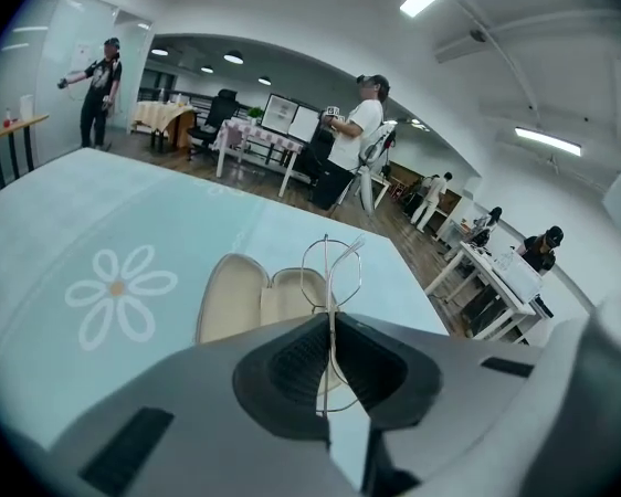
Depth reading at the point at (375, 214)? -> 3.28 m
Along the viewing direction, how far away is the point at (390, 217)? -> 3.66 m
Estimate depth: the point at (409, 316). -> 0.31 m
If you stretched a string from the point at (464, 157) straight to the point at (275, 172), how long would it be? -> 4.25 m
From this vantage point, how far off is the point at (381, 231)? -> 2.74 m
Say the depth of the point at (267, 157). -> 2.76 m
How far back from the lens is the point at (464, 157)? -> 2.57 m
